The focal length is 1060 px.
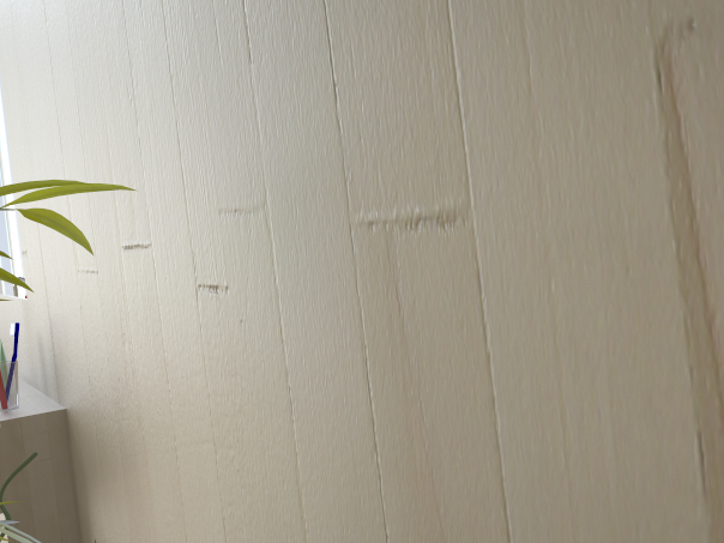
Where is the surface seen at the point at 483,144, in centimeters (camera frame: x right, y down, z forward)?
(7, -8, 64)

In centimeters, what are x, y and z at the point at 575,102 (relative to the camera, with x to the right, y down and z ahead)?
(11, -9, 55)

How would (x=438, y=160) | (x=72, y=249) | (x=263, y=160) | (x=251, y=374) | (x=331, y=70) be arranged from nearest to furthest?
(x=438, y=160) < (x=331, y=70) < (x=263, y=160) < (x=251, y=374) < (x=72, y=249)

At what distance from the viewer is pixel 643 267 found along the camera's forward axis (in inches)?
20.4

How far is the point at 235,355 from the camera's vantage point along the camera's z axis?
1.13 metres

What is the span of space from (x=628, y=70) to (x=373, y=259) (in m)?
0.33

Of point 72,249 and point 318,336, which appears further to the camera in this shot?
point 72,249

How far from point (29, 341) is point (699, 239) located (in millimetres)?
2262

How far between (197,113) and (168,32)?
4.9 inches

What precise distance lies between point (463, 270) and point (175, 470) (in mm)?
849

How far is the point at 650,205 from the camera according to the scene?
1.66 ft

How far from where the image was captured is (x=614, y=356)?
55 centimetres

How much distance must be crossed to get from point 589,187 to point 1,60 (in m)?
2.12

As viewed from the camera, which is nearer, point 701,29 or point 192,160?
point 701,29

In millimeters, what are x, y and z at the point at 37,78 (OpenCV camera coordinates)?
(-606, -363, 2017)

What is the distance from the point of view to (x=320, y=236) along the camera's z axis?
88 centimetres

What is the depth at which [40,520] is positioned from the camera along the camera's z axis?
2.15 m

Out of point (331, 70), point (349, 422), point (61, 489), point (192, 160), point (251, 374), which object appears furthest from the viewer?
point (61, 489)

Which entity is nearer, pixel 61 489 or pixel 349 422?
pixel 349 422

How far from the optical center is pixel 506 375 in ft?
2.13

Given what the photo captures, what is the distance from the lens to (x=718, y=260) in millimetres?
469

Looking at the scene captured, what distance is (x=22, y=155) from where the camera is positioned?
7.55 ft

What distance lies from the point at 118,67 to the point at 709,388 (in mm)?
1122
